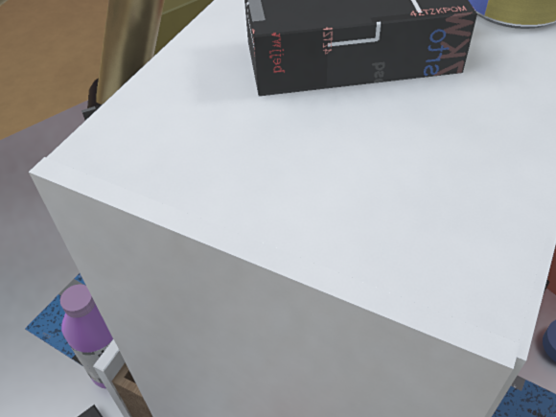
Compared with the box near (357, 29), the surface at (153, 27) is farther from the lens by 0.40 metres.
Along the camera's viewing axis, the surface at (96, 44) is 2.53 metres out.
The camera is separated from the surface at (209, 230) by 0.25 metres.
